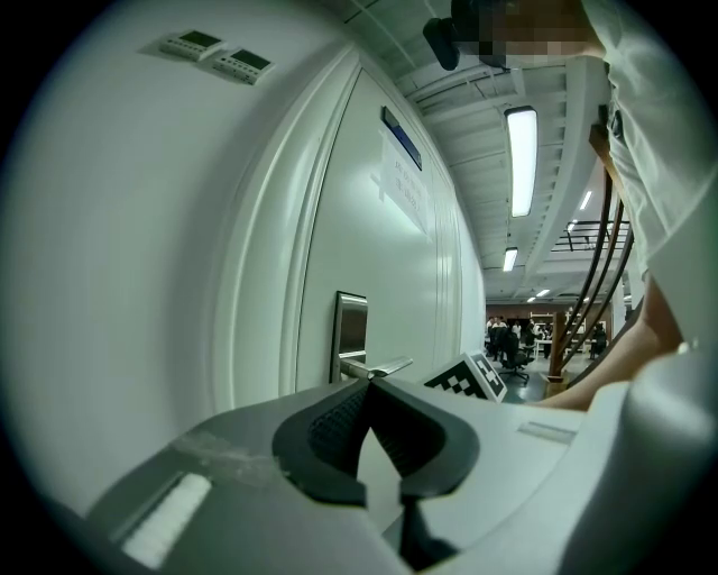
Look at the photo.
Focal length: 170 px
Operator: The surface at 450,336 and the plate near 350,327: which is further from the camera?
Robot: The farther one is the surface at 450,336.
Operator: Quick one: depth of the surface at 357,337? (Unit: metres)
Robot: 0.293 metres.
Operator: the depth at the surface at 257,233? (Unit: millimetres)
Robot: It's roughly 159 millimetres from the lens.
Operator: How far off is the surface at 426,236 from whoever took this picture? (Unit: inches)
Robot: 23.4 inches.
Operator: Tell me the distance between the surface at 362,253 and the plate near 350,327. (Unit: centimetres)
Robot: 14.4 centimetres or so.
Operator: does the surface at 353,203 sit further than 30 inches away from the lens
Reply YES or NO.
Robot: NO.
